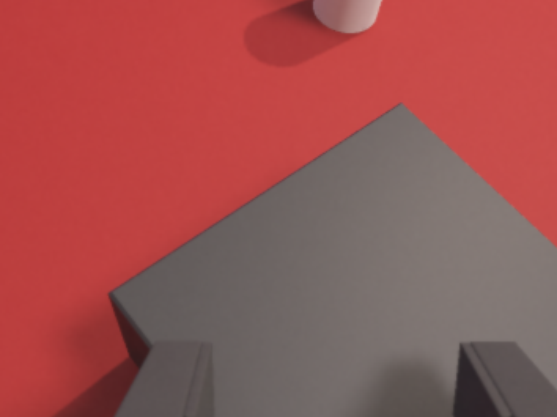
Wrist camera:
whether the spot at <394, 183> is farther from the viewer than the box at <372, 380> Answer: yep
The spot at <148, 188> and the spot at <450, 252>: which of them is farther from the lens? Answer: spot at <148, 188>
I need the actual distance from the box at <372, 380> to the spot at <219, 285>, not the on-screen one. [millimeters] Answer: 38
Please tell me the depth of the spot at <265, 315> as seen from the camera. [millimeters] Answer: 135
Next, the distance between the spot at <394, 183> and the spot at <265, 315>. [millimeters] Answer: 48
